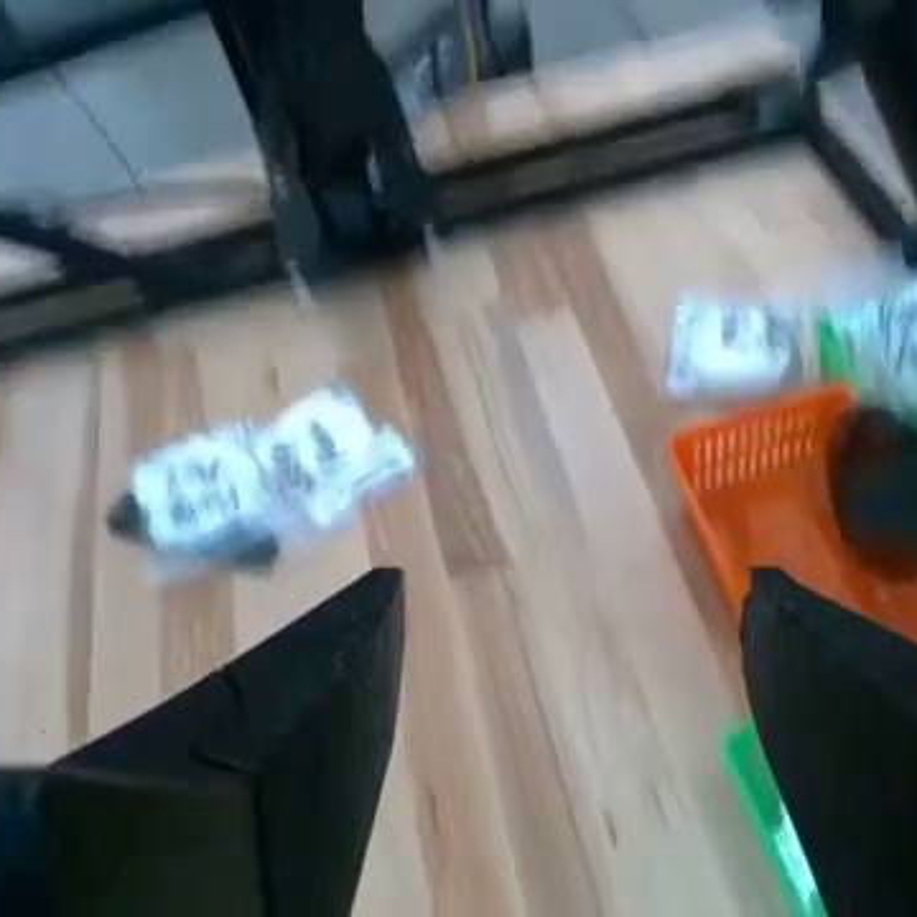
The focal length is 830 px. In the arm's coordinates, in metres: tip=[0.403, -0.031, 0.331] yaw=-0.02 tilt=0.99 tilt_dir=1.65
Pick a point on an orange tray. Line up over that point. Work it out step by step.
Orange tray: pixel (816, 497)
Going straight down, the gripper lands: below the image
Gap right in the image ~ 0.135 m
Gap up in the image ~ 0.219 m
Image right, in the arm's axes = (cos(yaw), sin(yaw)) = (cos(-0.02), sin(-0.02)) = (1.000, -0.020)
Image up, in the arm's axes = (-sin(yaw), cos(yaw)) = (0.020, 1.000)
Move = gap right * image right + gap up * image up = 0.135 * (1.000, -0.020) + 0.219 * (0.020, 1.000) = (0.139, 0.216) m
New position = tip + move = (0.403, -0.031) + (0.139, 0.216) = (0.542, 0.185) m
Distance to move = sqrt(0.139**2 + 0.216**2) = 0.257 m
Lined up before the move (within 0.02 m)? 0.257 >= 0.02, so no
